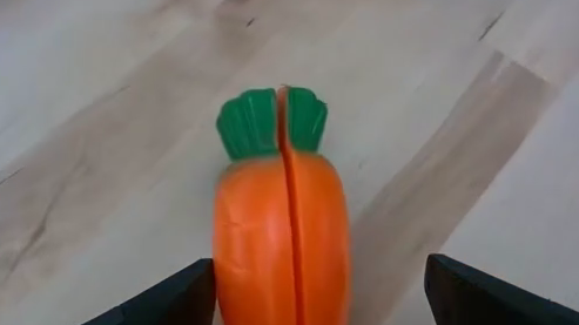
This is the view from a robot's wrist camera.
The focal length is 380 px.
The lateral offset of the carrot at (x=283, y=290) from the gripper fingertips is 0.4 inches to the left.
